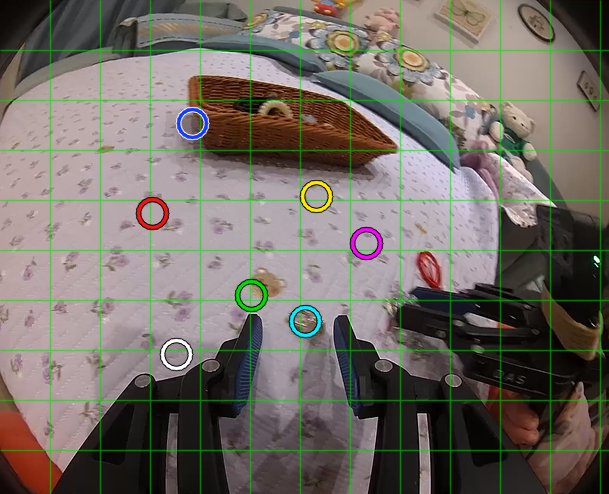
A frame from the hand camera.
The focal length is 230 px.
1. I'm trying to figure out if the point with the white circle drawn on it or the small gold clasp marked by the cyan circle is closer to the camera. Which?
The point with the white circle drawn on it
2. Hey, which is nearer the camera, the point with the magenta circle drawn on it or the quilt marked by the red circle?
The quilt marked by the red circle
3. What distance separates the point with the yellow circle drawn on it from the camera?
Approximately 24.2 cm
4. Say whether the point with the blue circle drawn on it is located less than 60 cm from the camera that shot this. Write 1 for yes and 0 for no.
1
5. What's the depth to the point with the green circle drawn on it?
Approximately 14.0 cm
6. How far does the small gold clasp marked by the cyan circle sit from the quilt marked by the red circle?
Approximately 13.4 cm
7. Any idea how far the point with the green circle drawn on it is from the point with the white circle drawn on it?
Approximately 5.8 cm
